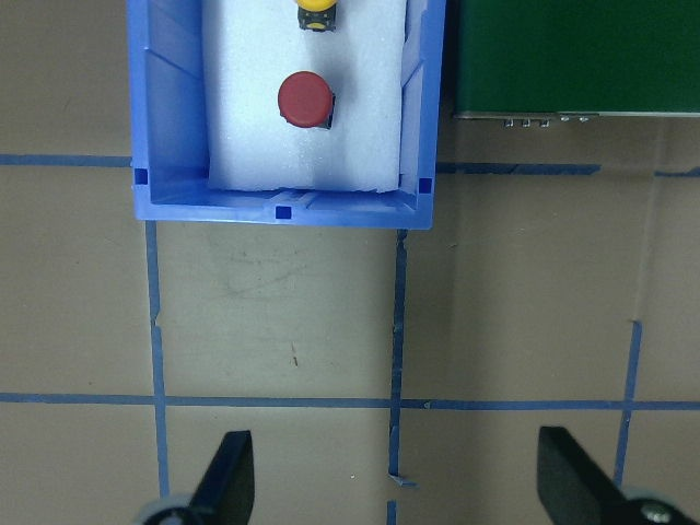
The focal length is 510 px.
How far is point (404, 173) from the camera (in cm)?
41.5
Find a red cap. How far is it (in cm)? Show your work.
Location: (304, 97)
Edge pixels: (305, 71), (305, 127)
Apparent size = 127 - 71 = 56 px
Actual size: about 3.8 cm
Depth = focal length * actual size / apparent size = 510 * 3.8 / 56 = 34.6 cm
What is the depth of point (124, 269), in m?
0.48
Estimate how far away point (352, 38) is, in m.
0.42
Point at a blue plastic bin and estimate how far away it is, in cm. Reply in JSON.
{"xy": [168, 117], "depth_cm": 36.0}
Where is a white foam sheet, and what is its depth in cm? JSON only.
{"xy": [256, 44], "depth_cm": 41.9}
